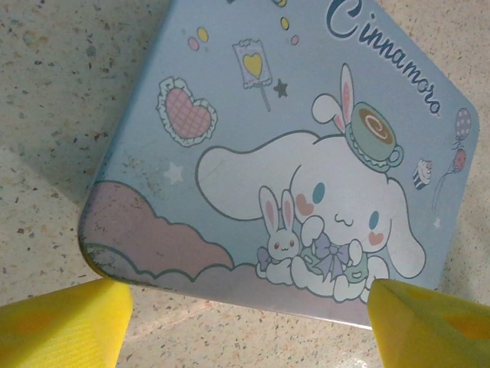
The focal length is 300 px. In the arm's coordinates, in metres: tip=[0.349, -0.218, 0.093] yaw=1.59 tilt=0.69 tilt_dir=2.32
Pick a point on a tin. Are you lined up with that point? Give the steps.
Tin: at (291, 138)
Going straight down, the gripper lands at: (240, 287)
Error right in the picture ≈ 0.019 m
Error up in the picture ≈ 0.050 m
Picture right, in the arm's axes = (cos(yaw), sin(yaw)) = (cos(1.59), sin(1.59)) = (-0.019, 1.000)
Picture up, in the arm's axes = (-sin(yaw), cos(yaw)) = (-1.000, -0.019)
Move = error right · picture right + error up · picture up = 0.019 · (-0.019, 1.000) + 0.050 · (-1.000, -0.019) = (-0.050, 0.018) m
Target = tip + move = (0.349, -0.218) + (-0.050, 0.018) = (0.299, -0.200) m
Length of the move = √((-0.050)² + 0.018²) = 0.053 m
Lined up (within 0.02 m)? 0.053 ≥ 0.02, so no
